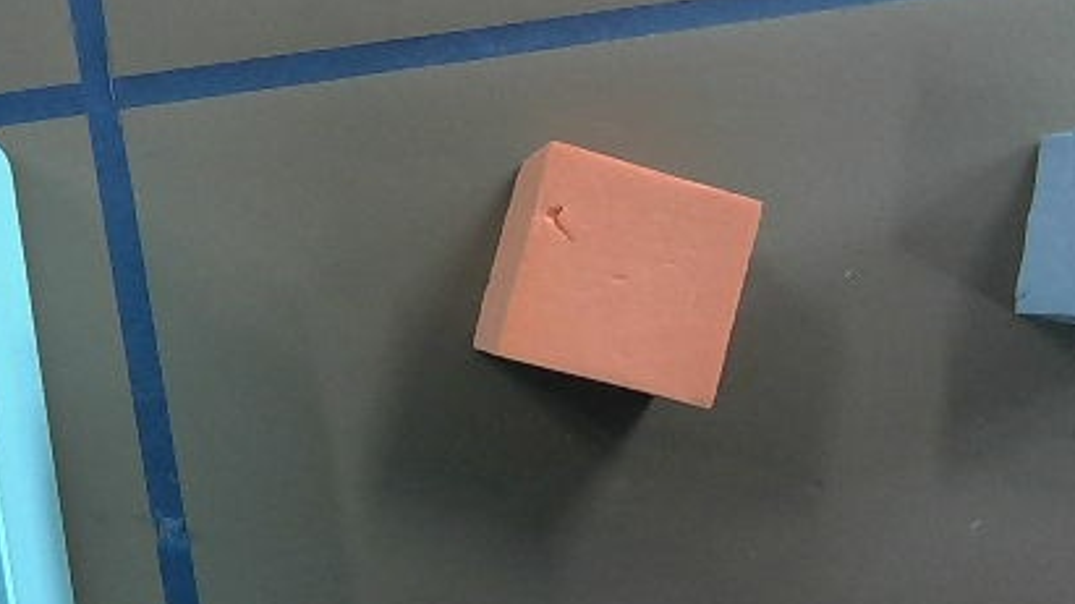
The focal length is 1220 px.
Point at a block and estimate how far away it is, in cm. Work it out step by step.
Pixel: (618, 260)
Endpoints: (592, 376), (645, 168)
Span in pixels = sqrt((645 - 592)**2 + (376 - 168)**2) = 215 px
Physical span ~ 5.9 cm
Depth = focal length * physical span / span in pixels = 1220 * 5.9 / 215 = 33.5 cm
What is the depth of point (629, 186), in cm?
33.5
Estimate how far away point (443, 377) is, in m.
0.386
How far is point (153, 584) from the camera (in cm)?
37.3
